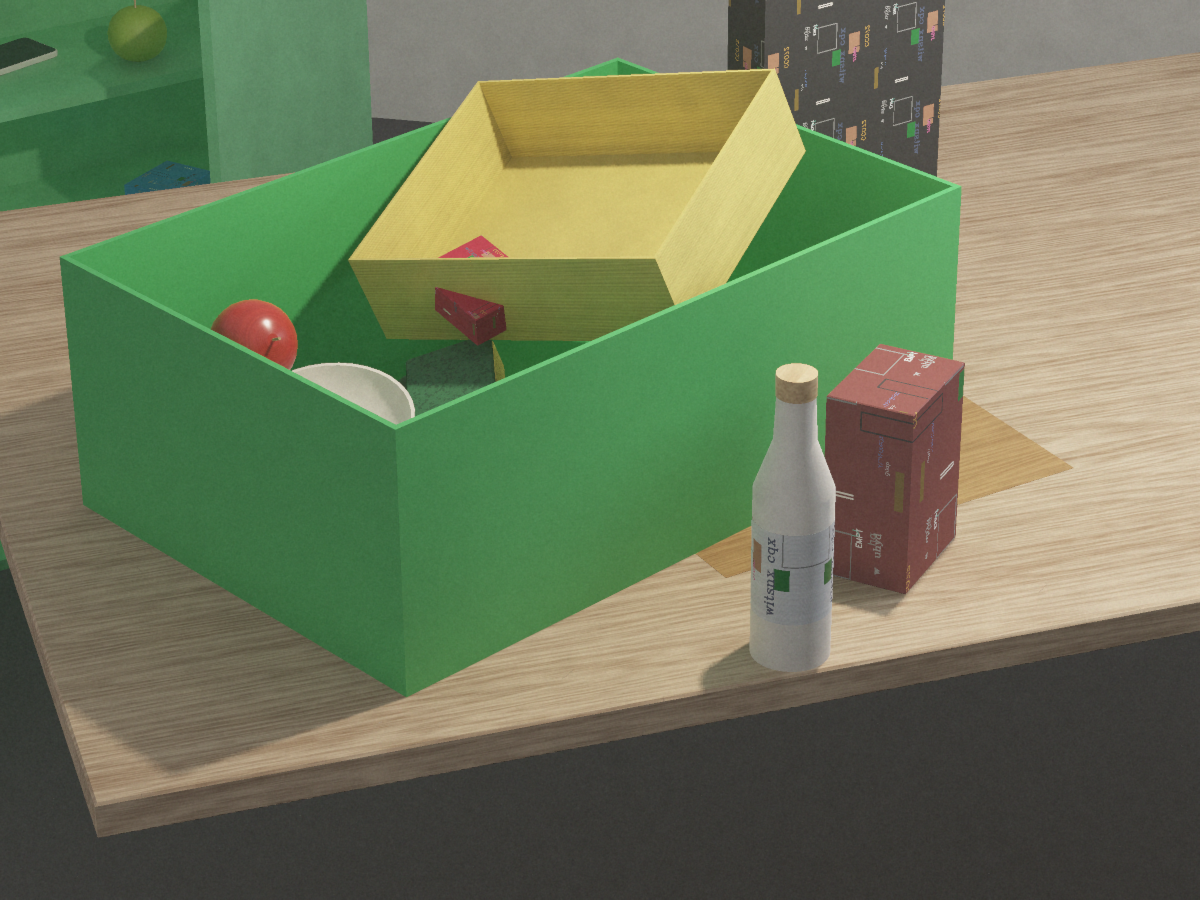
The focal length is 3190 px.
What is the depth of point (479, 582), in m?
2.326
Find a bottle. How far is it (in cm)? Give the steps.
Position in the image: (792, 534)
Edges: (752, 516), (834, 518)
Span in pixels = √((834 - 752)² + (518 - 516)²) = 82 px
Real span ≈ 5.9 cm
Distance = focal length · real span / span in pixels = 3190 · 5.9 / 82 = 229.5 cm
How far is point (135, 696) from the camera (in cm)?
231.7
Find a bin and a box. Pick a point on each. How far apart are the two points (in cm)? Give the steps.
Bin: pixel (582, 201), depth ≈ 264.4 cm
Box: pixel (894, 465), depth ≈ 238.9 cm
Difference in the image plane ≈ 32.1 cm
Depth difference = 264.4 - 238.9 = 25.5 cm
Distance = √(difference in the image plane² + depth difference²) = √(32.1² + 25.5²) = 41.0 cm
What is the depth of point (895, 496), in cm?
240.1
